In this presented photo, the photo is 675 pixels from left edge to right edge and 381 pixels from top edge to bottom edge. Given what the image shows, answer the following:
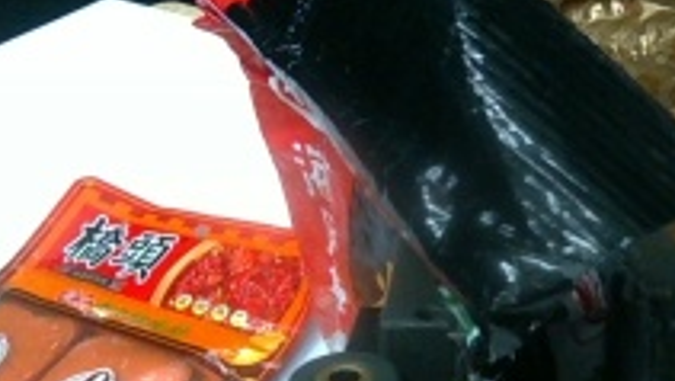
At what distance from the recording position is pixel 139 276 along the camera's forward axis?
0.37 metres

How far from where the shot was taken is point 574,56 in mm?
82

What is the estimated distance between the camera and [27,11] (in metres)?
1.39

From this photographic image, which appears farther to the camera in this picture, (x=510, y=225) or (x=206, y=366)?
(x=206, y=366)

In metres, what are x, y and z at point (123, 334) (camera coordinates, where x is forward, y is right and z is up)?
(0.331, -0.095, -0.066)

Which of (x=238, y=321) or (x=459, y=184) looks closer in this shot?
(x=459, y=184)

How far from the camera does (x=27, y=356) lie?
327mm

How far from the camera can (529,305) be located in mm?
72

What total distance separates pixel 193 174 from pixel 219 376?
0.609ft

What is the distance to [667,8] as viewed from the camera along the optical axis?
14.2 centimetres

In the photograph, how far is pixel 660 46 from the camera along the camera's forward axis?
0.14m

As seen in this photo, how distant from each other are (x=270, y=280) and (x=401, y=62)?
10.28 inches

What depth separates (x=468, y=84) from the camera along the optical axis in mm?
82

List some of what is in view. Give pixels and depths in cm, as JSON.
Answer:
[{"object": "black packet", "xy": [503, 129], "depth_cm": 7.8}]

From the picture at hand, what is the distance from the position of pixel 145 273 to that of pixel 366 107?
0.996 ft

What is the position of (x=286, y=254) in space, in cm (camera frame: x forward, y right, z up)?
(34.8, -2.4, -3.2)

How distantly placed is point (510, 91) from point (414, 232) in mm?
20

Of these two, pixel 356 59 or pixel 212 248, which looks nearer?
pixel 356 59
